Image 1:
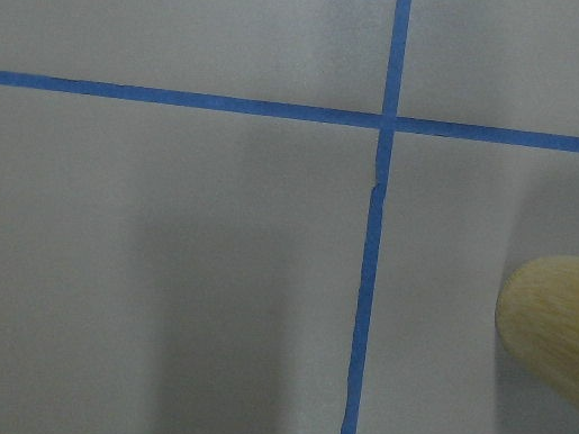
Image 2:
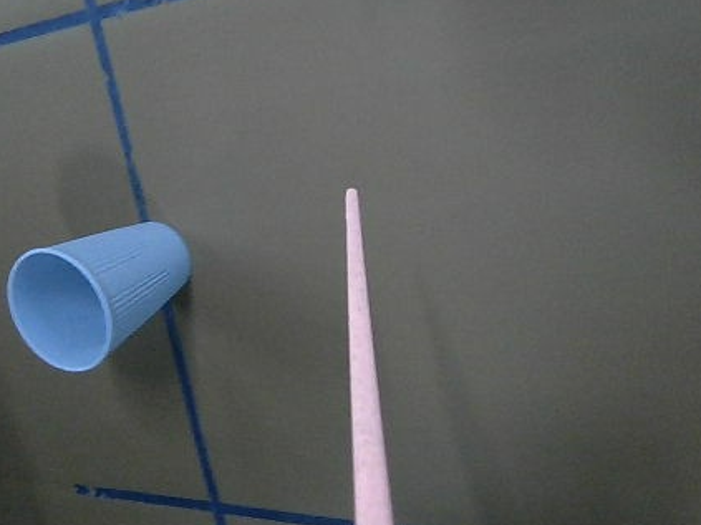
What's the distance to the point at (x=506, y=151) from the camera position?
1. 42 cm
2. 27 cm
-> 1.
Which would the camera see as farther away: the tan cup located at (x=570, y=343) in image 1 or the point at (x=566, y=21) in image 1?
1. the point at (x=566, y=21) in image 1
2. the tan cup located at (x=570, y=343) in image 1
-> 1.
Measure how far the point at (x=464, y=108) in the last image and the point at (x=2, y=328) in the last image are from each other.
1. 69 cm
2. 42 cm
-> 2.
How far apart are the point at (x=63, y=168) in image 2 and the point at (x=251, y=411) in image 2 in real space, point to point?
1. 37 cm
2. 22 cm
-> 2.
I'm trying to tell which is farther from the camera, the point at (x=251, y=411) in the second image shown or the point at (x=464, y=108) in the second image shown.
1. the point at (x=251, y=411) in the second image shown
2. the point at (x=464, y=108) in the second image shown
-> 1.
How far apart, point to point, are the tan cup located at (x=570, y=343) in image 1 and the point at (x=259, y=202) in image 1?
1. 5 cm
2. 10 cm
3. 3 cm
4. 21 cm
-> 4.
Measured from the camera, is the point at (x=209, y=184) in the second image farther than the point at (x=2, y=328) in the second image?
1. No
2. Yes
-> 1.
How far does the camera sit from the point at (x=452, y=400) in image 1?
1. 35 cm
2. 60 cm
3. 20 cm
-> 1.
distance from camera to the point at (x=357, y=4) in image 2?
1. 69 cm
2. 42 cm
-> 2.
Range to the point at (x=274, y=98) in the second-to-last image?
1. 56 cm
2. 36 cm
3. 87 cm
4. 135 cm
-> 2.
